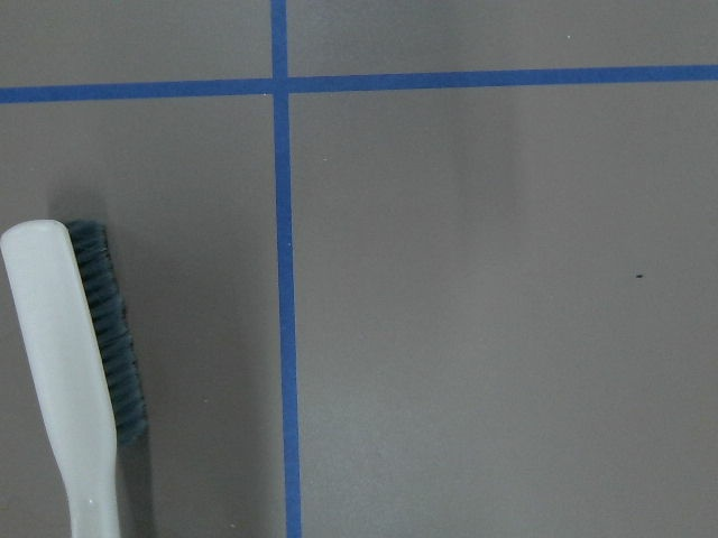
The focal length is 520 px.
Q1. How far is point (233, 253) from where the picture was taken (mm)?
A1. From the viewpoint of this photo, point (233, 253) is 338mm away.

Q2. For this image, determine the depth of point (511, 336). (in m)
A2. Point (511, 336) is at a depth of 0.338m.

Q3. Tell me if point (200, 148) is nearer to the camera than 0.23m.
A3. No.

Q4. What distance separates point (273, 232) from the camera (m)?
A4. The depth of point (273, 232) is 0.337m.

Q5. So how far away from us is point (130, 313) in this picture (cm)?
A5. The camera sees point (130, 313) at a depth of 33.9cm.

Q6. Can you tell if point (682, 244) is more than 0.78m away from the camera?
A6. No.

